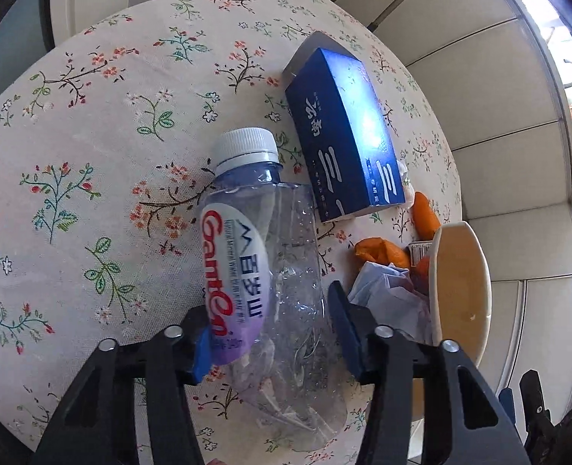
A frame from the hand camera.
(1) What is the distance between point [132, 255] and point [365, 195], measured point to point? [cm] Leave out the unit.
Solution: 12.1
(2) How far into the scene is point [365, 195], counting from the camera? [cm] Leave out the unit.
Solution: 11.3
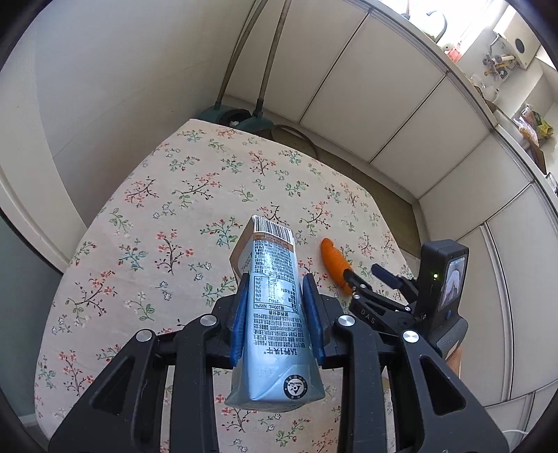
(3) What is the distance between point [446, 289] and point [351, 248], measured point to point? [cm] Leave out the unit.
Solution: 23.3
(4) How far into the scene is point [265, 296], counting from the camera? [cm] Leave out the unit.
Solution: 10.0
